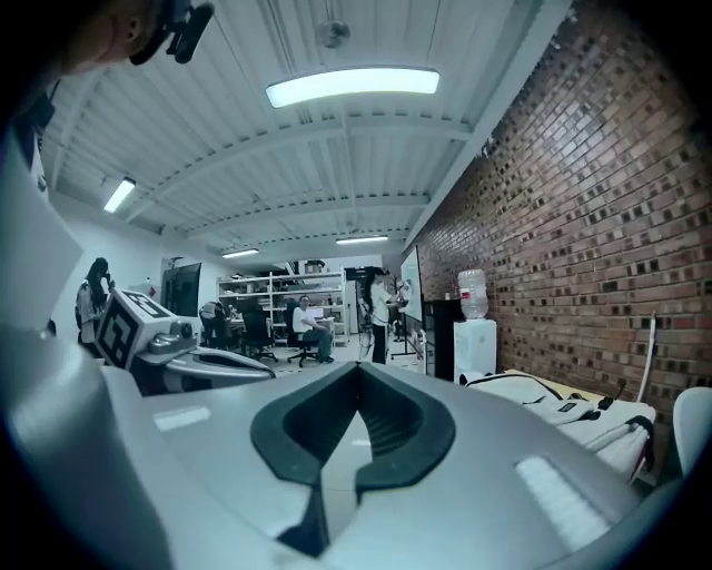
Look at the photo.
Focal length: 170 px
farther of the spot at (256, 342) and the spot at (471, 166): spot at (256, 342)
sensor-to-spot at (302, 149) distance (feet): 5.3
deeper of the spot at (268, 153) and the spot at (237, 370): spot at (268, 153)
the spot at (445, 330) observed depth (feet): 5.8
